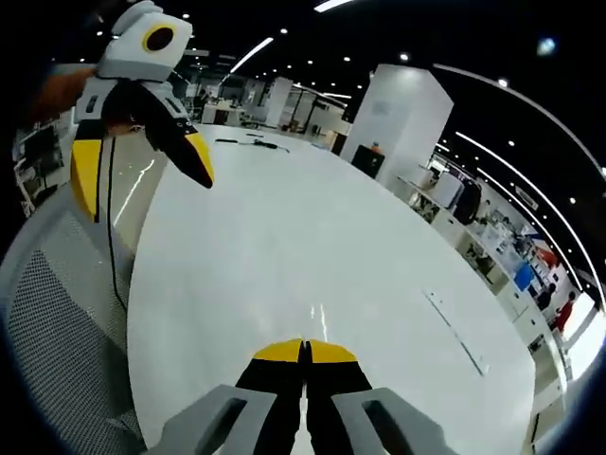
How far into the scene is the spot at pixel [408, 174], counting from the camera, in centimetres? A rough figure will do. 214 cm
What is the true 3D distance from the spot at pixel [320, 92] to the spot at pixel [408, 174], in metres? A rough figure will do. 4.62 m
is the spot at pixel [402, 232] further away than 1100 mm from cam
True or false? false
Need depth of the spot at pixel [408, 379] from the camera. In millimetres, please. 229 mm
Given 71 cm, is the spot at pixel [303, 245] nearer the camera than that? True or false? true
